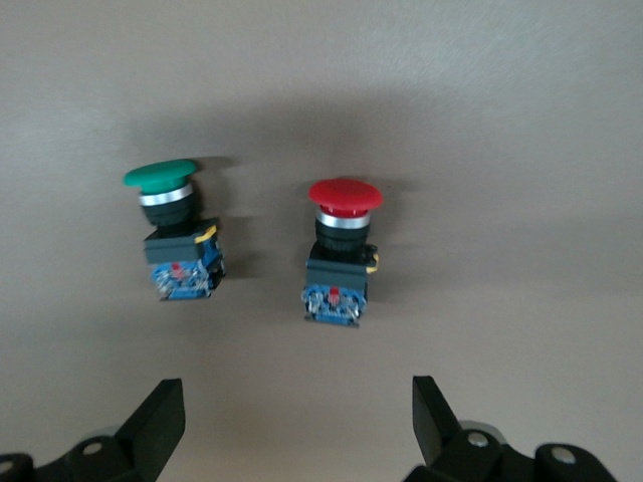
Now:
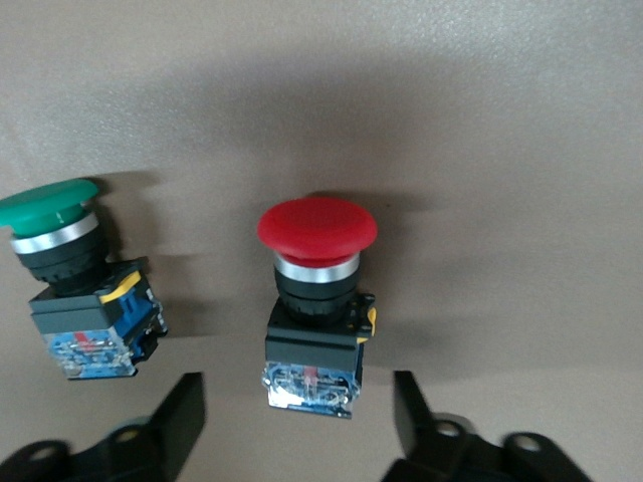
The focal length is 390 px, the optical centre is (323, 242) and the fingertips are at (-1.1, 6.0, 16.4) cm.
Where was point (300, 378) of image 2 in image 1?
[327, 297]
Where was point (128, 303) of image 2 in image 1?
[207, 247]
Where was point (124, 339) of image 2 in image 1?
[206, 269]
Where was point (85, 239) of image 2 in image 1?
[186, 199]
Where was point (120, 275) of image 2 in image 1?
[203, 227]
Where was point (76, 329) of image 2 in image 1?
[174, 261]
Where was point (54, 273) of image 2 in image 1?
[166, 220]
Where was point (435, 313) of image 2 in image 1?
[418, 262]
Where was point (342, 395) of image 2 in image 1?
[354, 309]
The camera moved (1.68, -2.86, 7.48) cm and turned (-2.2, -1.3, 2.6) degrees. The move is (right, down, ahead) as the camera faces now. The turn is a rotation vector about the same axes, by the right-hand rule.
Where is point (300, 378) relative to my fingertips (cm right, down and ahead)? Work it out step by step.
In image 1: (327, 297)
Lens distortion: small
Without the rotation = (327, 297) rotated by (2.2, 1.3, -2.6) degrees = (338, 281)
Shift in y = 281 - 378 = -97 px
Pixels from centre = 281 - 242 = 39 px
Depth = (focal length · move down - pixels from centre · move ahead) / shift = (390 · (-2.86) - 39 · 7.48) / (-97) = (-1115.4 - 291.72) / (-97) = -1407.12 / (-97) = 14.5 cm
Right of the camera = (x - centre x) · depth / focal length = (300 - 323) · 14.5 / 390 = -0.9 cm
Down from the camera = (y - centre y) · depth / focal length = (378 - 242) · 14.5 / 390 = 5.1 cm
Offset = (right, down, depth) - fingertips = (-0.9, 5.1, 14.5) - (-1.1, 6.0, 16.4) = (0.2, -0.9, -1.9) cm
Would closing now pinch that exact spot? maybe
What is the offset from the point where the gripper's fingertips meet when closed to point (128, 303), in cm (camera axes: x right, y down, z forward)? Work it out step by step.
In image 1: (207, 247)
Lens distortion: small
Without the rotation = (207, 247) rotated by (2.2, 1.3, -2.6) degrees = (217, 237)
Shift in x = 217 - 128 = 89 px
Pixels from centre = 217 - 323 = -106 px
Depth = (focal length · move right - pixels from centre · move ahead) / shift = (390 · 1.68 - (-106) · 7.48) / 89 = (655.2 - (-792.88)) / 89 = 1448.08 / 89 = 16.3 cm
Right of the camera ≈ -8.3 cm
Down from the camera ≈ 2.6 cm
Offset = (right, down, depth) - fingertips = (-8.3, 2.6, 16.3) - (-1.1, 6.0, 16.4) = (-7.2, -3.4, -0.1) cm
Would closing now pinch that exact spot? no
